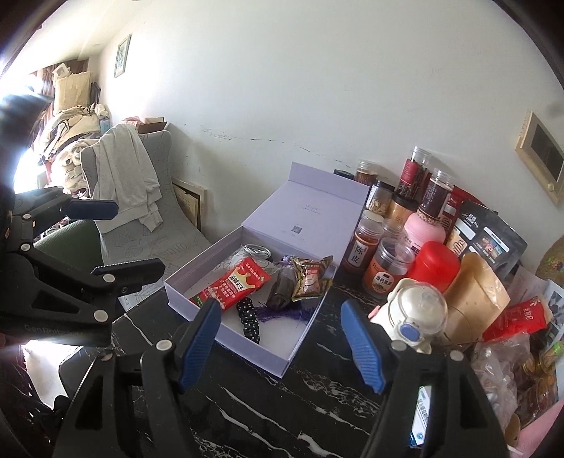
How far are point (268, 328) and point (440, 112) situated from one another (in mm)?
647

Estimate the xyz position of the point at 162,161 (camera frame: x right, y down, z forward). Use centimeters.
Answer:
(-54.5, -37.8, 84.0)

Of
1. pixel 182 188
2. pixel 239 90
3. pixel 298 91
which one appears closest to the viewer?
pixel 298 91

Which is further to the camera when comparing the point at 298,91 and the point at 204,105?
the point at 204,105

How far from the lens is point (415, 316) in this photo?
8.12 inches

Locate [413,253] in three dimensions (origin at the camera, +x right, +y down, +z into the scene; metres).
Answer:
(0.287, 0.021, 0.403)

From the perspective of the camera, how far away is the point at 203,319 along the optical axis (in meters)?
0.092

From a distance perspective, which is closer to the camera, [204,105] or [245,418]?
[245,418]

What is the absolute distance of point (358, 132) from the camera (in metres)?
0.522

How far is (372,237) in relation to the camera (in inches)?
17.28

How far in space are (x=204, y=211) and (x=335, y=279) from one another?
78.2 cm

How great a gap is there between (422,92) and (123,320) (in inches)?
32.82

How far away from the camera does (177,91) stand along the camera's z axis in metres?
0.793

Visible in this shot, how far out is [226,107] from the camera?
0.707 metres

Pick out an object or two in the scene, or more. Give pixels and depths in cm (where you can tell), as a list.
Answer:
- red snack packet [231,284]: 35.0 cm
- white cartoon bottle [414,314]: 20.8 cm
- open pale lilac box [190,271]: 35.9 cm
- brown snack packet [310,277]: 35.5 cm
- black dotted band [249,322]

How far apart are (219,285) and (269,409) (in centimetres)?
21.4

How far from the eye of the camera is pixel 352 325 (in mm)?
98

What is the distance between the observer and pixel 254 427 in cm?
20.2
